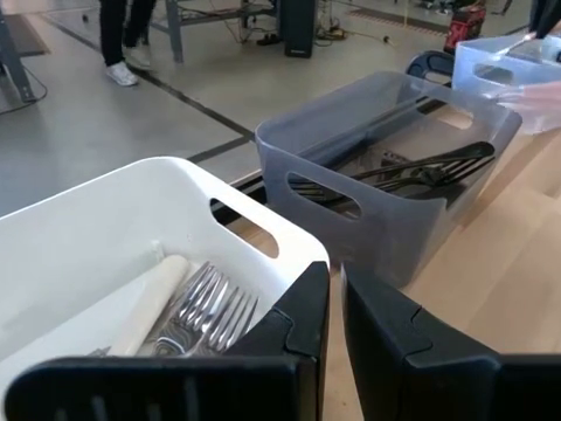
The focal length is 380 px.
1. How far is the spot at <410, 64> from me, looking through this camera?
Roughly 23.0 in
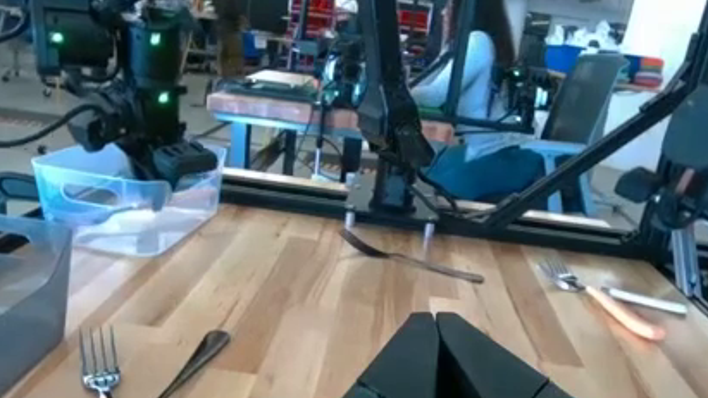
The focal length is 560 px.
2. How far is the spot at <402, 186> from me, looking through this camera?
Roughly 29.5 in
